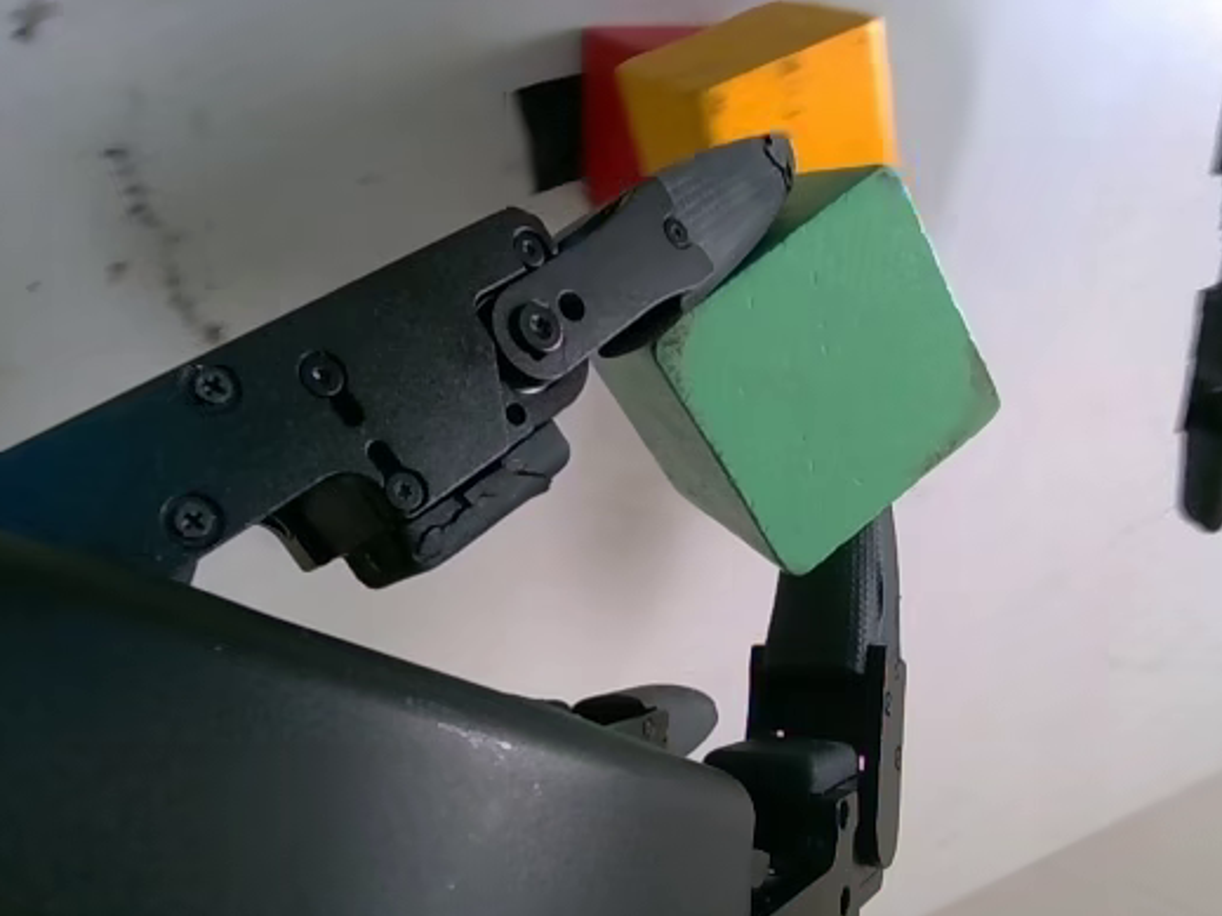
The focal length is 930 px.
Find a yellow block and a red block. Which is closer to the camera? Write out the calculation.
Yellow block: pixel (794, 69), depth ≈ 19.6 cm
Red block: pixel (613, 166), depth ≈ 26.0 cm
Comparison: 19.6 < 26.0
Closer to the camera: yellow block
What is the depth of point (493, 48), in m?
0.254
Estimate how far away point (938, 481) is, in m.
0.418
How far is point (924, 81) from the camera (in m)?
0.311
